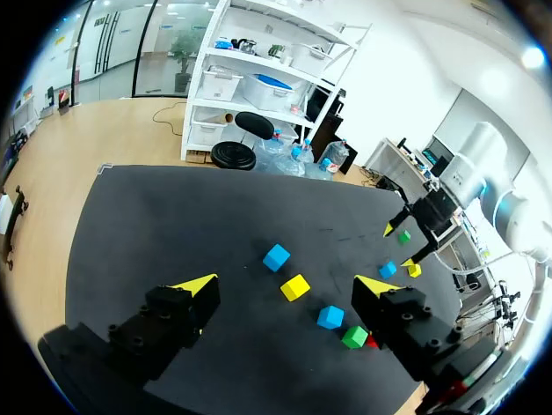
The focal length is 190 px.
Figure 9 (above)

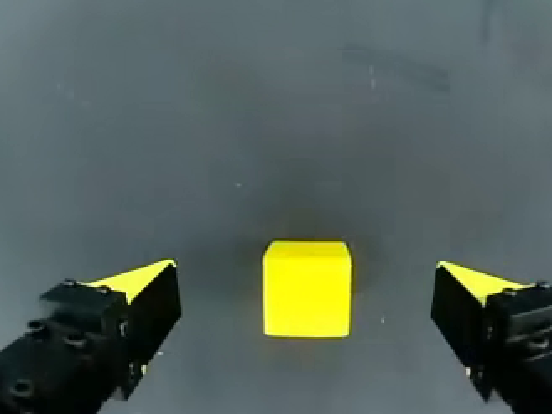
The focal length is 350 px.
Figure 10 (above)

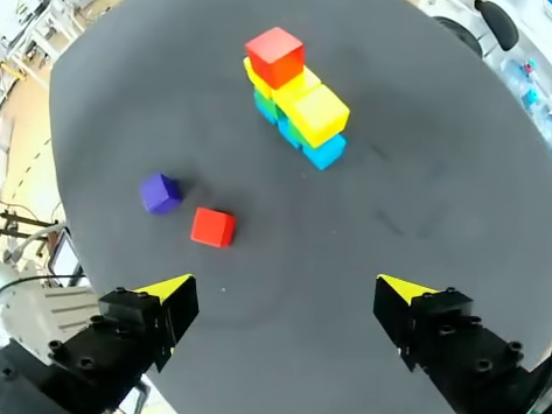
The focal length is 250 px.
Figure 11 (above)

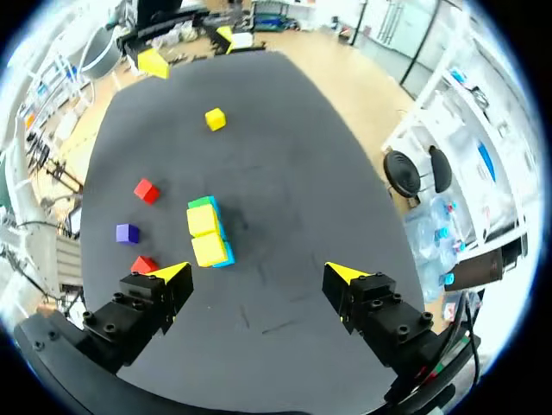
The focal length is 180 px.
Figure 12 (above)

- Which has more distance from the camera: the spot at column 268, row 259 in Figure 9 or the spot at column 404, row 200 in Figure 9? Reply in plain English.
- The more distant is the spot at column 404, row 200 in Figure 9.
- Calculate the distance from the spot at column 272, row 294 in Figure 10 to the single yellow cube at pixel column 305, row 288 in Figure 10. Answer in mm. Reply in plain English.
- Close to 12 mm.
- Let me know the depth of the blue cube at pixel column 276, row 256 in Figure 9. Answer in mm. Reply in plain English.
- 289 mm or so.
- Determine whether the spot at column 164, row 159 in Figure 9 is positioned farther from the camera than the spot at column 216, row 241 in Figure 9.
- Yep.
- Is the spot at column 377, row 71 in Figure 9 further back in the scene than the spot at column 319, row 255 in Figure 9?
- Yep.
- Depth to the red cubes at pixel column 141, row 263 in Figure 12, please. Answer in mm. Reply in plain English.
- Looks like 218 mm.
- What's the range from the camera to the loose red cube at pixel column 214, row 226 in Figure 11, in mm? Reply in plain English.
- The depth is 214 mm.
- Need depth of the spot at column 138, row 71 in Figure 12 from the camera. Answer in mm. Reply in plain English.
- It's roughly 1600 mm from the lens.
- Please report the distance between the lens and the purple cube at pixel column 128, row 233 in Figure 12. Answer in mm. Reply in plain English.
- I'd estimate 234 mm.
